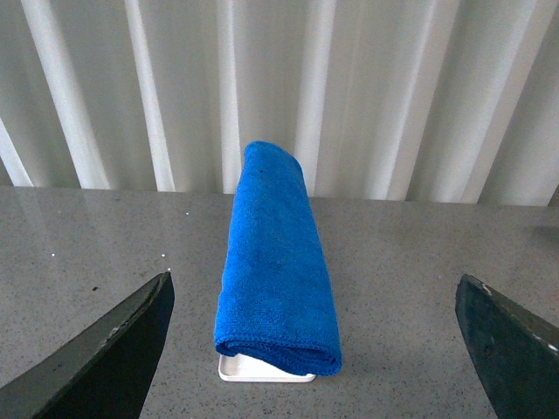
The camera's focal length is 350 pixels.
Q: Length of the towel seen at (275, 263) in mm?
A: 309
